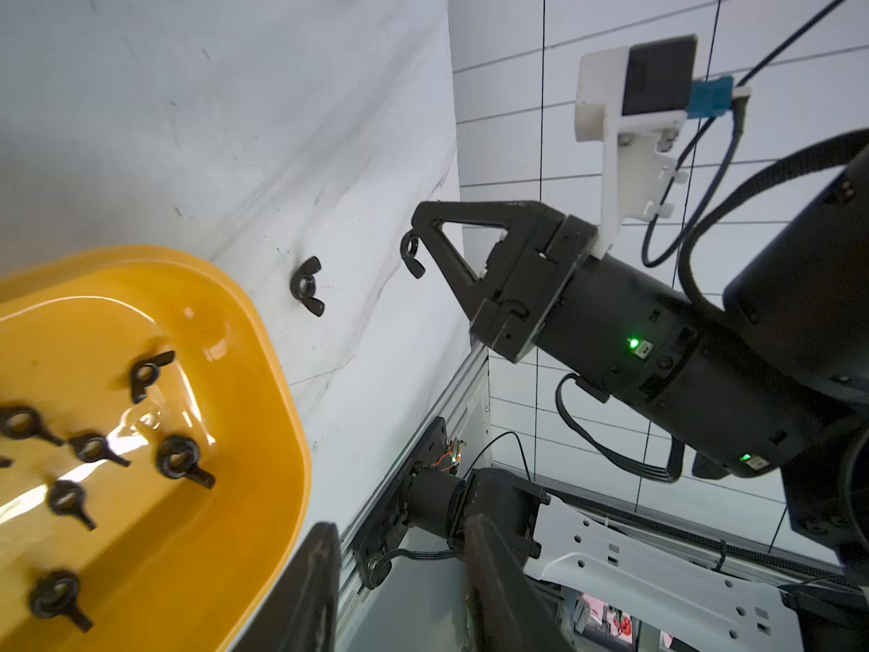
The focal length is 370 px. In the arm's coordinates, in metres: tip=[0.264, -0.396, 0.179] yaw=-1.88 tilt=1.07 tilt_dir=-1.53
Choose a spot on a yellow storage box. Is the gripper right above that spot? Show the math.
Yellow storage box: at (289, 428)
Going straight down, the gripper lands at: (112, 416)
Gap right in the image ≈ 0.049 m
Gap up in the image ≈ -0.012 m
Image right, in the arm's axes = (cos(yaw), sin(yaw)) = (cos(-1.88), sin(-1.88)) = (-0.304, -0.953)
Image up, in the arm's axes = (-sin(yaw), cos(yaw)) = (0.953, -0.304)
Move = gap right · image right + gap up · image up = 0.049 · (-0.304, -0.953) + (-0.012) · (0.953, -0.304) = (-0.026, -0.043) m
Target = tip + move = (0.264, -0.396) + (-0.026, -0.043) = (0.238, -0.439) m
Distance to move = √((-0.026)² + (-0.043)²) = 0.050 m
Lined up (within 0.02 m)? 0.050 ≥ 0.02, so no
